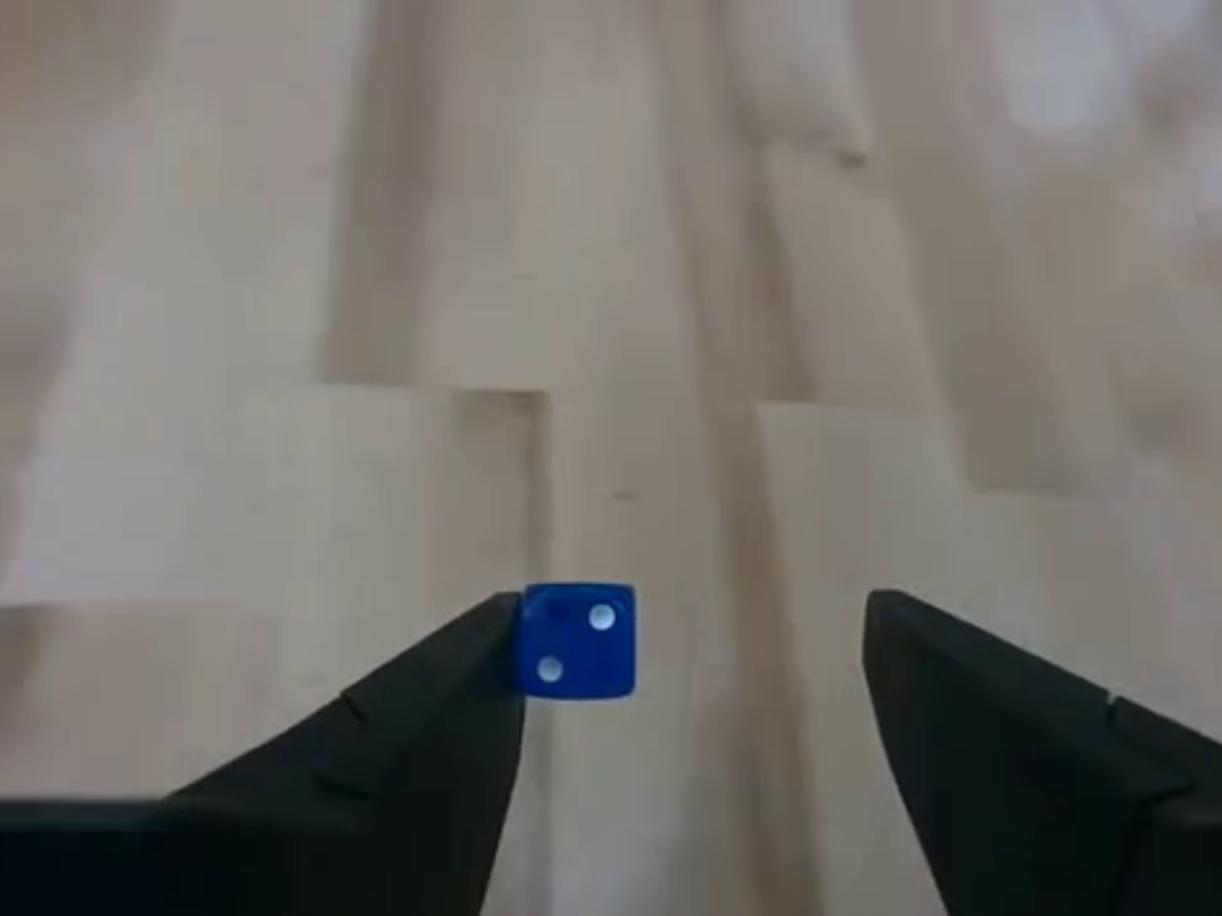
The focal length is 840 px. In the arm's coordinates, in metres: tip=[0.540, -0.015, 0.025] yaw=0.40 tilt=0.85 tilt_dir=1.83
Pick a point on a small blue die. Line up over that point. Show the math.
Small blue die: pixel (577, 644)
Where the gripper would land: (652, 692)
Error right in the picture ≈ -0.017 m
Error up in the picture ≈ -0.007 m (as if seen from straight overhead; perspective puts the point's pixel above the landing spot)
Picture right, in the arm's axes = (cos(yaw), sin(yaw)) = (cos(0.40), sin(0.40)) = (0.921, 0.389)
Picture up, in the arm's axes = (-sin(yaw), cos(yaw)) = (-0.389, 0.921)
Move = error right × picture right + error up × picture up = -0.017 × (0.921, 0.389) + (-0.007) × (-0.389, 0.921) = (-0.013, -0.013) m
New position = tip + move = (0.540, -0.015) + (-0.013, -0.013) = (0.527, -0.028) m
Distance to move = √((-0.013)² + (-0.013)²) = 0.018 m
Lined up before the move (within 0.02 m)? 0.018 < 0.02, so yes
